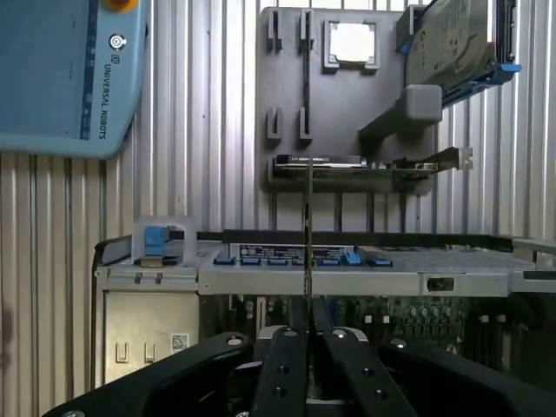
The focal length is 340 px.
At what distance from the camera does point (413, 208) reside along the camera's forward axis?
41.7cm

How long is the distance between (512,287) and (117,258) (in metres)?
0.305

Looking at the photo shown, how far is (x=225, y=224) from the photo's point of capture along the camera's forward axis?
40.4 centimetres

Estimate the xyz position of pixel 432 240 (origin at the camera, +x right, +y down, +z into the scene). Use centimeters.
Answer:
(18.1, 3.2, 39.8)

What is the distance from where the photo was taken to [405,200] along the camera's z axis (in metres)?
0.416

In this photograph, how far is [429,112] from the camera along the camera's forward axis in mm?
266

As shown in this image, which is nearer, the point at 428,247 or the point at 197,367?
the point at 197,367

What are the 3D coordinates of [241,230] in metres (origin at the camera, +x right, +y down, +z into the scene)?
(-0.041, 0.021, 0.393)

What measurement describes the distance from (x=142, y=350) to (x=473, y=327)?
36.5 centimetres

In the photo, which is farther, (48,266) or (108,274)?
(48,266)

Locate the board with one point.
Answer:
[307,226]

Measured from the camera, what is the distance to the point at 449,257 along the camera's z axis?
1.049ft

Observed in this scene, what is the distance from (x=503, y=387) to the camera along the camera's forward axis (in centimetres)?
7.9

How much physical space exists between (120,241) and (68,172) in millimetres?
197

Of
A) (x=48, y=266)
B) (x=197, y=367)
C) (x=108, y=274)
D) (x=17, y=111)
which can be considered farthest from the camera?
(x=48, y=266)

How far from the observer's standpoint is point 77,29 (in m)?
0.358

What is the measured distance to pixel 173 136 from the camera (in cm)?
40.1

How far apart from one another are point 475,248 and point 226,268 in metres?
0.298
